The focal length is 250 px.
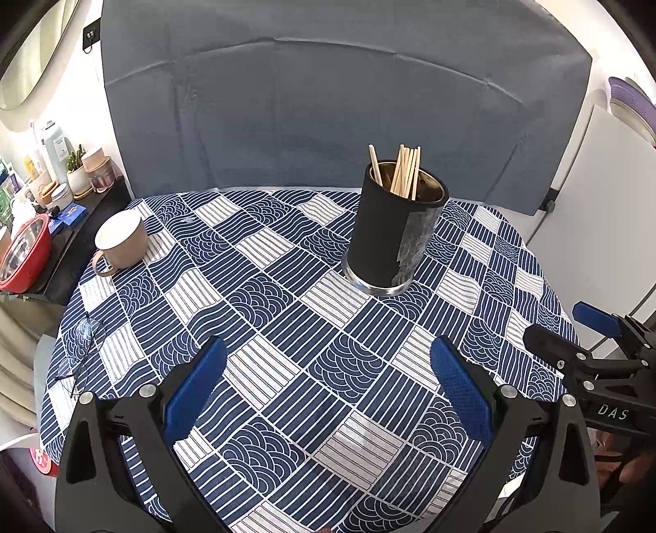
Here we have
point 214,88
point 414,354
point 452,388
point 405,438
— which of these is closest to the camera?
point 452,388

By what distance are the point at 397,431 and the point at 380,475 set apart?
5.8cm

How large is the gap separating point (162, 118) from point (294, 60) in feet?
0.931

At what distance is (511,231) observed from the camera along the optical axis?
0.530 m

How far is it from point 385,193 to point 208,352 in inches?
9.24

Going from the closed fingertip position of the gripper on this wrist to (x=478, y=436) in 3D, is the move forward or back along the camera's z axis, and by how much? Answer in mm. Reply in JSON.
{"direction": "back", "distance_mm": 71}

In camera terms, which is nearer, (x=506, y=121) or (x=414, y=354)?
(x=414, y=354)

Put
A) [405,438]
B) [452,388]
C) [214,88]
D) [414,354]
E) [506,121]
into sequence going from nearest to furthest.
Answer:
[452,388]
[405,438]
[414,354]
[214,88]
[506,121]

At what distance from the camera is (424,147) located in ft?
1.546

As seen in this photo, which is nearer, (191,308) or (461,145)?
(191,308)

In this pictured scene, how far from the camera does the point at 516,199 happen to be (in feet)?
1.878

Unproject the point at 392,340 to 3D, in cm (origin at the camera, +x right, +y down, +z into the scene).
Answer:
(8.9, 9.9, 32.0)

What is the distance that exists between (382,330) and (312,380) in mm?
117

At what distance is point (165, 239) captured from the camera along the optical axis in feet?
1.323

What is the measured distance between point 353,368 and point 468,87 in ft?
1.823

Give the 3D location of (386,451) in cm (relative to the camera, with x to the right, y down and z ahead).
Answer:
(6.7, 20.7, 22.3)

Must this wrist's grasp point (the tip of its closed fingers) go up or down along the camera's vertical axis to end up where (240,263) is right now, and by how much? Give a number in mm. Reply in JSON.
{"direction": "up", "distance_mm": 41}

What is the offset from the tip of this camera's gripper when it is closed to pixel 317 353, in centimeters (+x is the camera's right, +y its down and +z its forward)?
(-1.0, 7.3, 17.1)

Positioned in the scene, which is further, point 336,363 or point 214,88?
point 214,88

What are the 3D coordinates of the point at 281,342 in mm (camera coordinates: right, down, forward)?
(-56, 96, 306)

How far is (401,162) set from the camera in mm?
312

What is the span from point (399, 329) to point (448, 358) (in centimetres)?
24.7

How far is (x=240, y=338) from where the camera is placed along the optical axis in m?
0.302

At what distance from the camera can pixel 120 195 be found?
17.38 inches

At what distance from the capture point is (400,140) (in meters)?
0.460

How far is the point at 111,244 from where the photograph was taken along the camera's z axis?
0.979 ft

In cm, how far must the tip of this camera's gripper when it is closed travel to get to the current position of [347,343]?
19.5
